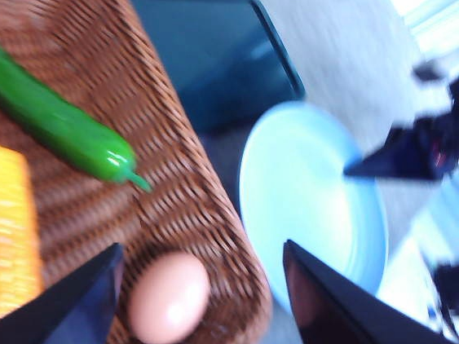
the egg est. width = 4.6 centimeters
farther from camera (the egg vs the basket) = the basket
farther object (the plate | the green pepper) = the plate
